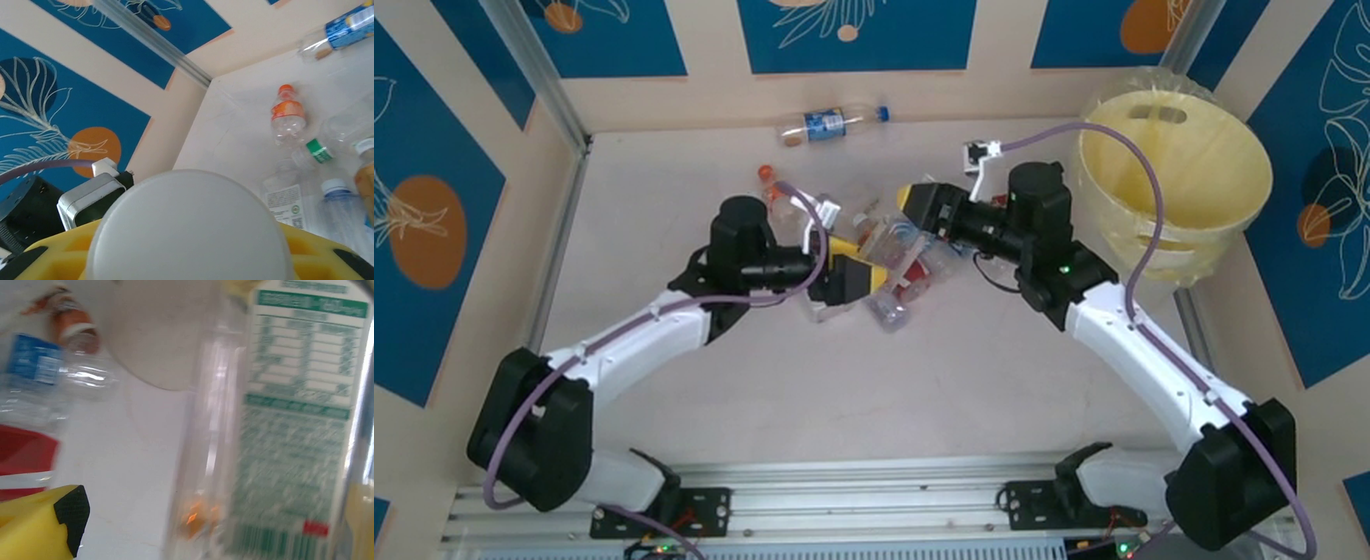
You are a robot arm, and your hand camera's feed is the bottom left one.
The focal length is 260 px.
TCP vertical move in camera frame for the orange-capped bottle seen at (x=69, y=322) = Up
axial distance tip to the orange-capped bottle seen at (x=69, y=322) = 30 cm
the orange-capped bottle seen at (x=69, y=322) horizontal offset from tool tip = Left 20 cm
